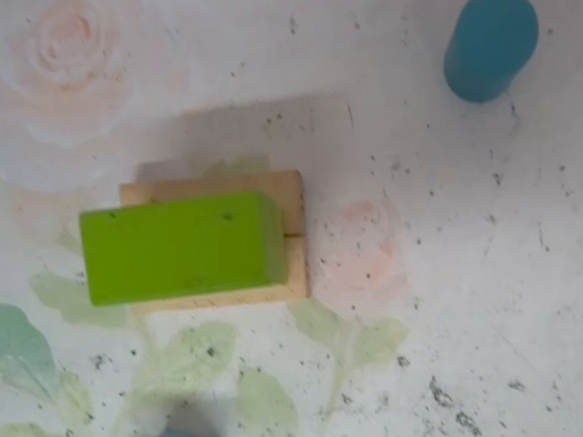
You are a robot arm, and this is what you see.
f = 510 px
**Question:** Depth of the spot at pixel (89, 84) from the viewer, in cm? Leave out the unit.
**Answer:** 24.6

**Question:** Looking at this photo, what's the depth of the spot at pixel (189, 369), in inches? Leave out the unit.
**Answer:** 9.0

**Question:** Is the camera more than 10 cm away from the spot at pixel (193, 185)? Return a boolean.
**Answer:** true

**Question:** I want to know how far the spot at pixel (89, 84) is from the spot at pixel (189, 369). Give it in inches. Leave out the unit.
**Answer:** 4.9

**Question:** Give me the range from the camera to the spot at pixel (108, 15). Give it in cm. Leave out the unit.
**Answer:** 24.7

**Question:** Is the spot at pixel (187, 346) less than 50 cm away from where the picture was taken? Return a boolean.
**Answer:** true

